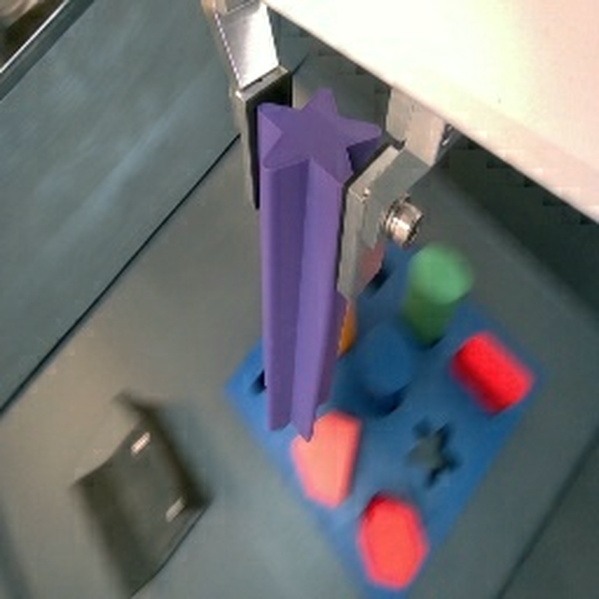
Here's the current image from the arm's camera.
What distance separates point 99,211 from the camera (centimeters)? Answer: The z-distance from the camera to point 99,211 is 49.1 cm.
how far between point 429,396 and the fixture at 136,485
In centimeters, please. Answer: The estimated distance from the fixture at 136,485 to point 429,396 is 34.2 cm.
Is the fixture at 136,485 located more distant from the camera compared to point 429,396? Answer: Yes.
